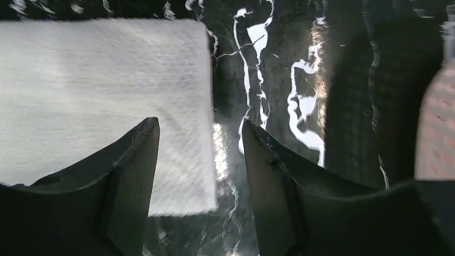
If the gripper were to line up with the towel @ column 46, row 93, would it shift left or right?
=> The towel @ column 46, row 93? left.
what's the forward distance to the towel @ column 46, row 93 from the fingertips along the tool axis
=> 44 mm from the fingertips.
